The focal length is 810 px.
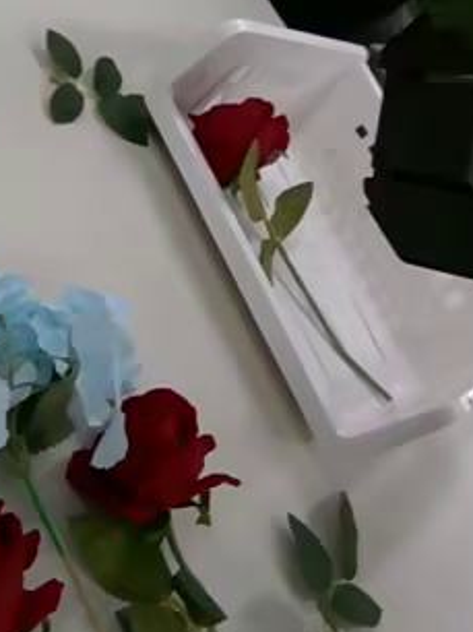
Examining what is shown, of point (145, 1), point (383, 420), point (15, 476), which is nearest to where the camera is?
point (15, 476)

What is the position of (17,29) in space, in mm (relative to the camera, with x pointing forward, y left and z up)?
(637, 180, 236)

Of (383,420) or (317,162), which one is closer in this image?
(383,420)

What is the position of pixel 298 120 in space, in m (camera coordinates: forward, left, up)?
(0.870, -0.068, 0.214)

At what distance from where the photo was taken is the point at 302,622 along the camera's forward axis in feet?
1.889

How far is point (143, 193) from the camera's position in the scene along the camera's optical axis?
26.06 inches

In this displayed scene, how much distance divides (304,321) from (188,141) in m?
0.188

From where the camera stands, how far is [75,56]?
0.659m

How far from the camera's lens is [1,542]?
1.249 ft

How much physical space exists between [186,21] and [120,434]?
58.5 centimetres

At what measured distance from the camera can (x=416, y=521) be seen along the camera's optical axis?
73.0cm

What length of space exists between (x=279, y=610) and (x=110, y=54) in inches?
19.00

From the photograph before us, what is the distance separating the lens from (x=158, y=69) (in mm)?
768

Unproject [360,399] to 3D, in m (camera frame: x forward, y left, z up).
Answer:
(0.732, -0.108, -0.071)

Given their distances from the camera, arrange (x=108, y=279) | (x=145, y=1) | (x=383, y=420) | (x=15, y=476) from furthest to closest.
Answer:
(x=145, y=1), (x=383, y=420), (x=108, y=279), (x=15, y=476)

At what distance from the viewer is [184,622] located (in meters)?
0.487

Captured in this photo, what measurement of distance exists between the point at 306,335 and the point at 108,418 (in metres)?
0.334

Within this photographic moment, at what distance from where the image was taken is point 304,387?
2.113ft

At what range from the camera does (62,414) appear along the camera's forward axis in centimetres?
46.0

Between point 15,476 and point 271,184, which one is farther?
point 271,184

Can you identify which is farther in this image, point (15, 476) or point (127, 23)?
point (127, 23)

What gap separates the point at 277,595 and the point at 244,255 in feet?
0.826

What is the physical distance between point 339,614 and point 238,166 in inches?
13.99
